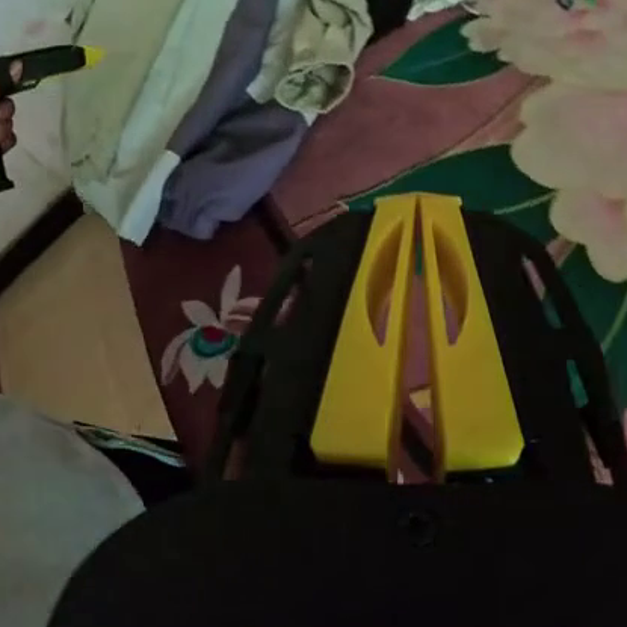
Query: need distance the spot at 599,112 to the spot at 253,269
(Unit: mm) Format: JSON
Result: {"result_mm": 479}
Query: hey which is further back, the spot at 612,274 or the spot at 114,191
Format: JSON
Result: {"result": "spot at 114,191"}
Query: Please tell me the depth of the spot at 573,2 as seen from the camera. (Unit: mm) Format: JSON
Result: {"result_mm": 457}
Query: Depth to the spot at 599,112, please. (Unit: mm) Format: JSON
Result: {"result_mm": 391}
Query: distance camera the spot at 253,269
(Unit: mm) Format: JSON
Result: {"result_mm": 536}
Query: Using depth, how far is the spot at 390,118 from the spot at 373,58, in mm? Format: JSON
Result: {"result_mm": 143}
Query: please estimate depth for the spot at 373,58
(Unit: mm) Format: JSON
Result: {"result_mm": 570}
